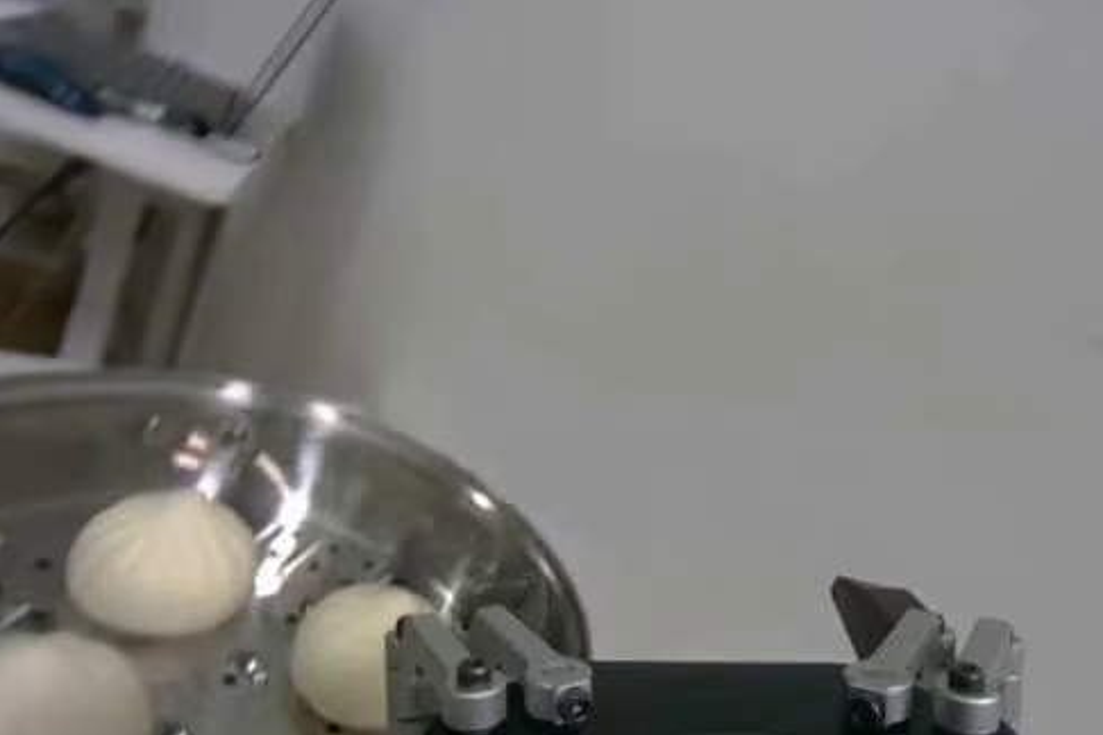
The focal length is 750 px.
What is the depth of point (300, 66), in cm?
107.6
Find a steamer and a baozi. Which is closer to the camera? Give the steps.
Steamer: pixel (382, 475), depth ≈ 46.2 cm
Baozi: pixel (162, 559), depth ≈ 34.3 cm
Compare the depths: 34.3 < 46.2
Closer to the camera: baozi
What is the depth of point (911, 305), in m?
0.459
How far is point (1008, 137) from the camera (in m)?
0.421
